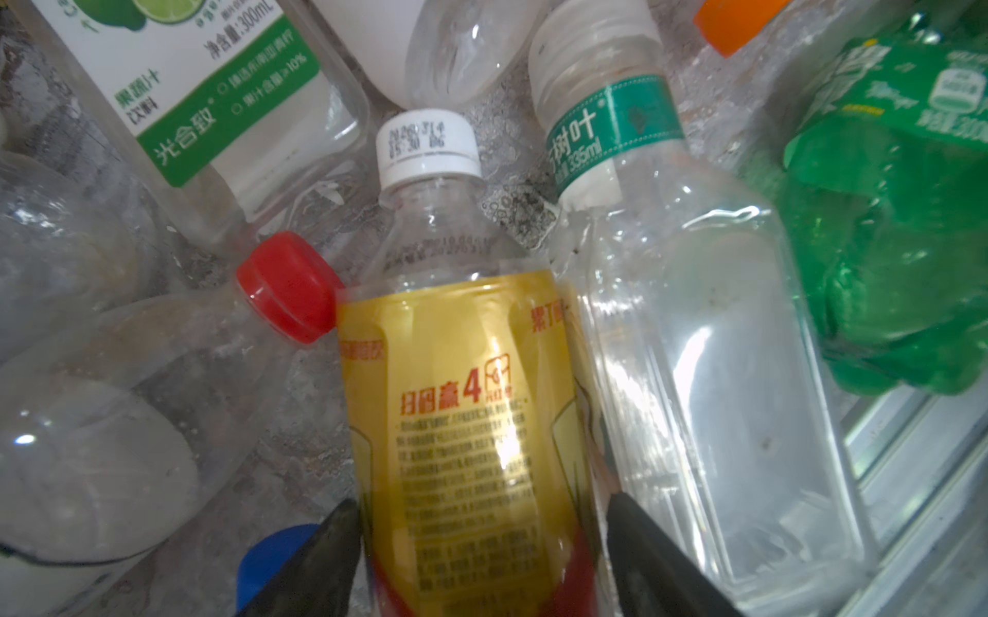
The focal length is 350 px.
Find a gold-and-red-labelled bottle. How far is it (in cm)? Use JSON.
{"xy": [464, 416], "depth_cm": 7.5}
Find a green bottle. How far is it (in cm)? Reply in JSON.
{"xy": [883, 209], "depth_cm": 10.4}
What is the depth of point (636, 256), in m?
0.089
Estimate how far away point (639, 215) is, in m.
0.090
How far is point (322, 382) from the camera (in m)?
0.139
